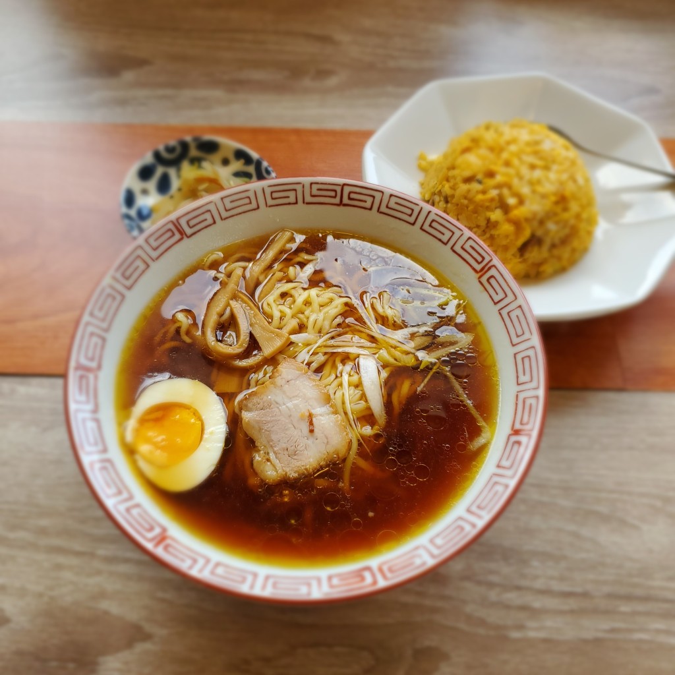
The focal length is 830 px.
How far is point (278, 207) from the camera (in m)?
0.389
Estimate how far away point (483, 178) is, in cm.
45.7
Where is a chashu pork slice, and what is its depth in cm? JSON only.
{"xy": [292, 424], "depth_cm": 37.5}
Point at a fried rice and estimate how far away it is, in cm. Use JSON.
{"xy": [515, 195], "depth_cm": 46.1}
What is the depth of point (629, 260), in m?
0.496
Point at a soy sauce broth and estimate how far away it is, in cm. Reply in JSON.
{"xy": [386, 460], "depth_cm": 38.2}
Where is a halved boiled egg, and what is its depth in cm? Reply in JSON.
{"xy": [176, 432], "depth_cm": 37.0}
